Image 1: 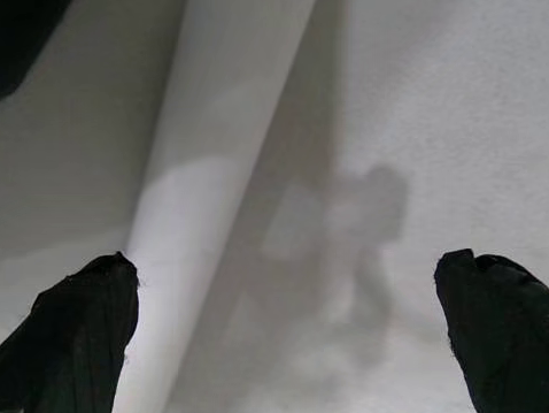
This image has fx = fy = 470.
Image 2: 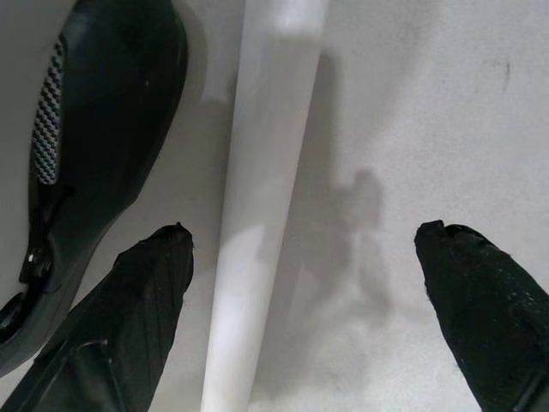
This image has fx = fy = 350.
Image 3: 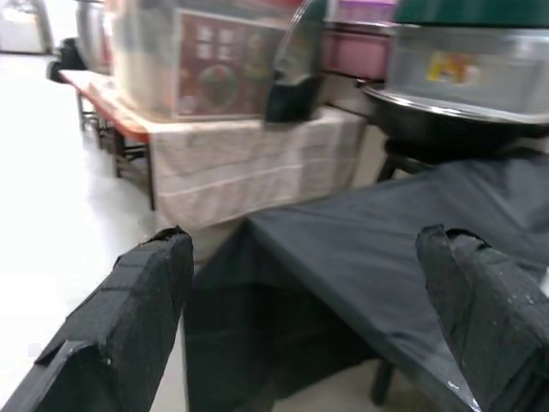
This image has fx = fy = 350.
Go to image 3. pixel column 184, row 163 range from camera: 30.2 in.
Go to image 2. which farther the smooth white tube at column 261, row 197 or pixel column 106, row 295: The smooth white tube at column 261, row 197.
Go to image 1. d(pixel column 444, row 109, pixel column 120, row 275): 5.0 in.
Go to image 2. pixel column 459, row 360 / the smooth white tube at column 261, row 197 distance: 4.9 in.
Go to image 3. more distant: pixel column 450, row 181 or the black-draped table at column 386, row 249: Pixel column 450, row 181.
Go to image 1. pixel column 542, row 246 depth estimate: 7.7 in.
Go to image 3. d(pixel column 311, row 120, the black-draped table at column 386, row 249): 25.0 in.
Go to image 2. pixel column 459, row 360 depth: 3.3 in.
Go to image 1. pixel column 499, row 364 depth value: 3.2 in.
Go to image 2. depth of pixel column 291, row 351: 10.0 in.
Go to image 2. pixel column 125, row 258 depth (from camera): 3.2 in.
